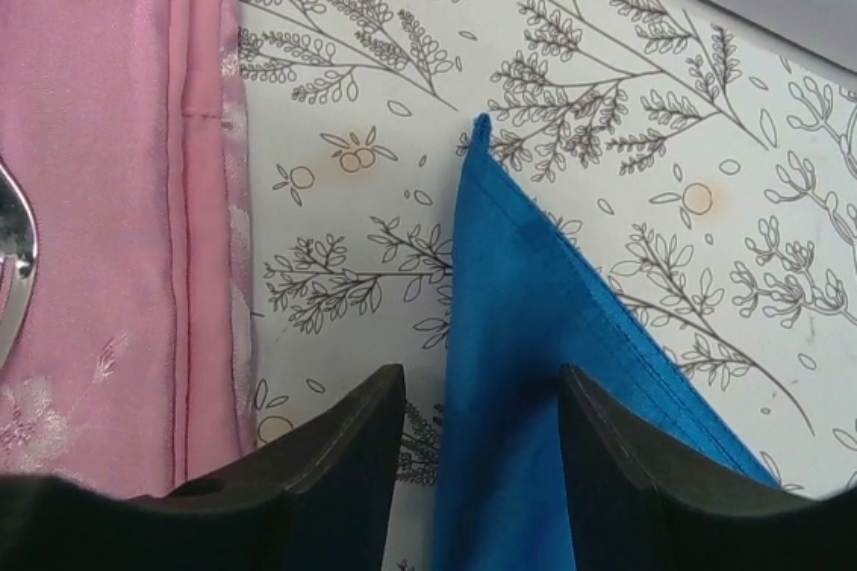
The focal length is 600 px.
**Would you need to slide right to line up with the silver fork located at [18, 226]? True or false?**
false

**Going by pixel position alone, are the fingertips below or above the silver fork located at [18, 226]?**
below

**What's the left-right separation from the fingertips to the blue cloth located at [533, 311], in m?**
0.014 m right

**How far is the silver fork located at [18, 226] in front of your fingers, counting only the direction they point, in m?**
0.018 m

